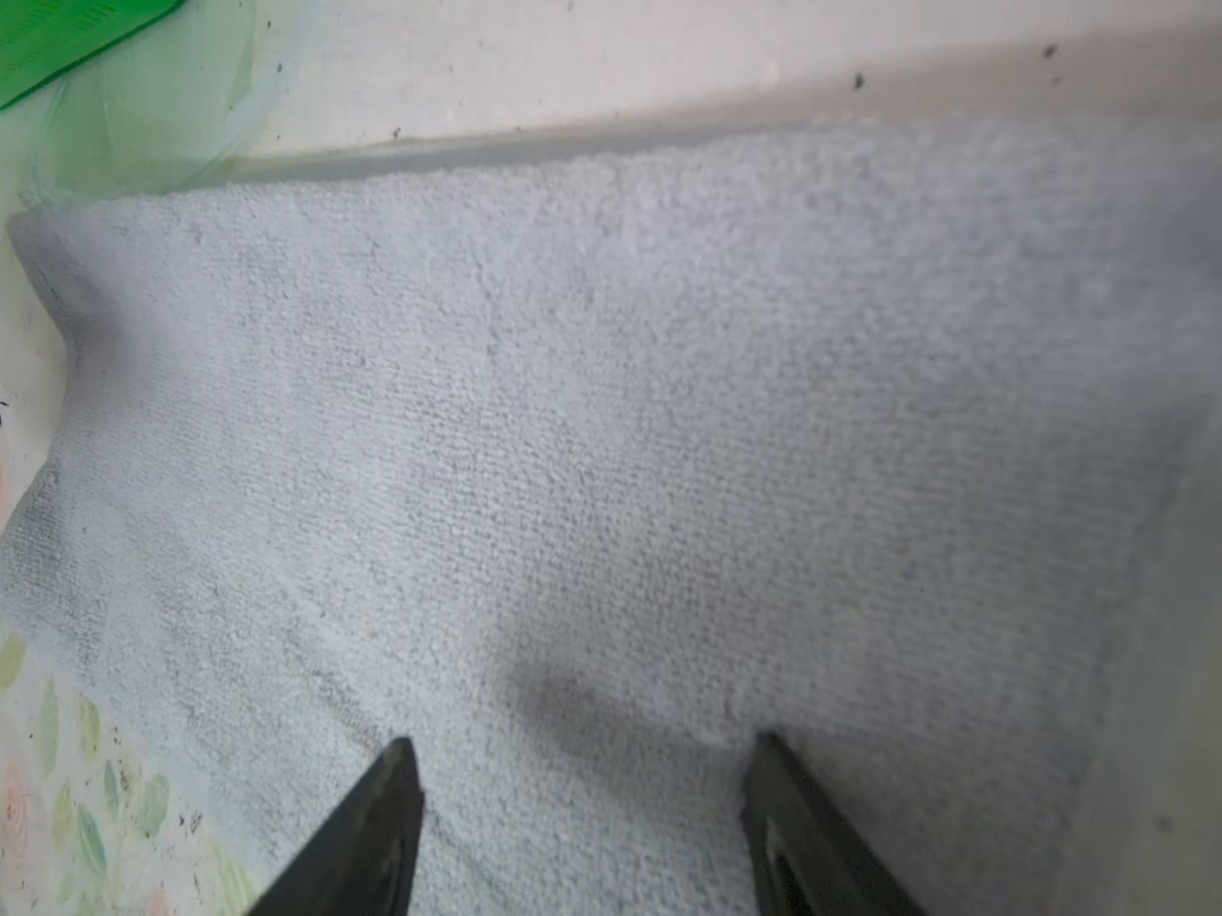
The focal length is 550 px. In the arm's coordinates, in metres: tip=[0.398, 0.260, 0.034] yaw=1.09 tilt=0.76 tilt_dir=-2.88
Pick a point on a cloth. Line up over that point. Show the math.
Cloth: pixel (584, 467)
Going straight down, the gripper lands at: (613, 739)
Offset right in the image ≈ -0.003 m
Offset up in the image ≈ 0.048 m
Image right, in the arm's axes = (cos(yaw), sin(yaw)) = (cos(1.09), sin(1.09)) = (0.462, 0.887)
Image up, in the arm's axes = (-sin(yaw), cos(yaw)) = (-0.887, 0.462)
Move = offset right * image right + offset up * image up = -0.003 * (0.462, 0.887) + 0.048 * (-0.887, 0.462) = (-0.044, 0.020) m
Target = tip + move = (0.398, 0.260) + (-0.044, 0.020) = (0.354, 0.280) m
Length of the move = sqrt((-0.044)^2 + 0.020^2) = 0.048 m
Lined up before the move (within 0.02 m)? 0.048 >= 0.02, so no
